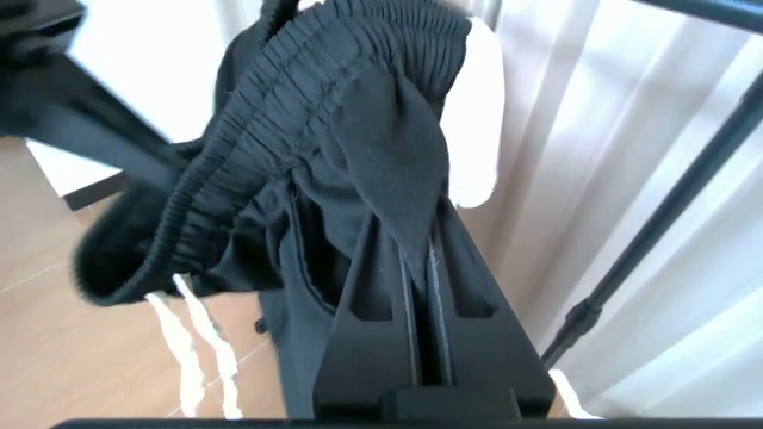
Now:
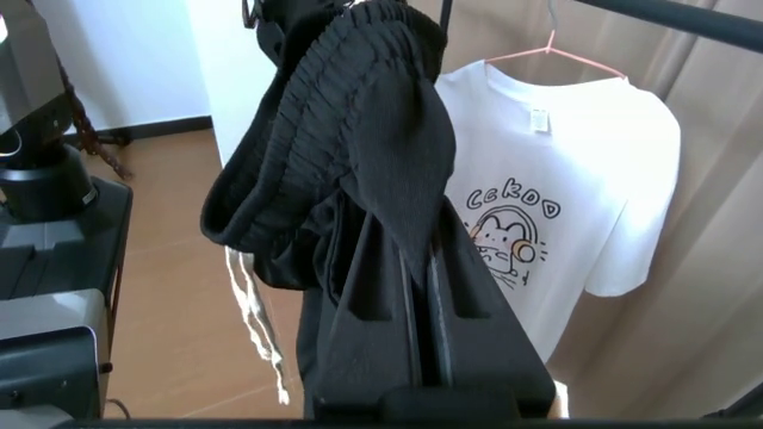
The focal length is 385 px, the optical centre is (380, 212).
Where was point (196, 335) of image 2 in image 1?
[77, 380]
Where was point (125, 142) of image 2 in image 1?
out of view
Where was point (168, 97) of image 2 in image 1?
out of view
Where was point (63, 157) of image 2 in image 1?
out of view
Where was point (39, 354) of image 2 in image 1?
out of view
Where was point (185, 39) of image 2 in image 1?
out of view
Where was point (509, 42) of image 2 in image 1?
out of view
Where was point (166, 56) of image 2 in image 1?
out of view
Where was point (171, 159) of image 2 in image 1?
out of view
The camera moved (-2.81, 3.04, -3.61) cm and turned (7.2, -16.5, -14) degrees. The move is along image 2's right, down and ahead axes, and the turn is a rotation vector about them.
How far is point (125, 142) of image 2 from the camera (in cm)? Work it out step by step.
In image 1: out of view, so can't triangulate
Depth ≈ 231.2 cm
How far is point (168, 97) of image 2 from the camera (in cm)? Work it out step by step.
In image 1: out of view, so can't triangulate
Depth ≈ 232.2 cm
